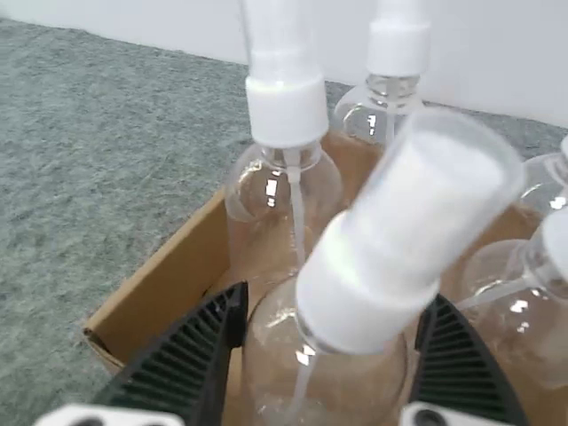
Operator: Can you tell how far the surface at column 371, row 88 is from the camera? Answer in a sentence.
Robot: I'd say 0.158 meters.
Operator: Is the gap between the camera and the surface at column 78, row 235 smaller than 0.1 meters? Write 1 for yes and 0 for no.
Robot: 0
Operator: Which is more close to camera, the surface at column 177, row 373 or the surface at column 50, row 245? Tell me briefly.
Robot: Going with the surface at column 177, row 373.
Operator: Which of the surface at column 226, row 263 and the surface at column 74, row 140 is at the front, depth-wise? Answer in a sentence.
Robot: The surface at column 226, row 263 is in front.
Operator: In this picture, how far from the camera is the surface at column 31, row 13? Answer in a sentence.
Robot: It's about 0.409 meters away.
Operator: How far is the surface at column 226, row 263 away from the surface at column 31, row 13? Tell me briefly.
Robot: Just about 0.384 meters.
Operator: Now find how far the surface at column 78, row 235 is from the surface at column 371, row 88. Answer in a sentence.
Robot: My estimate is 0.182 meters.
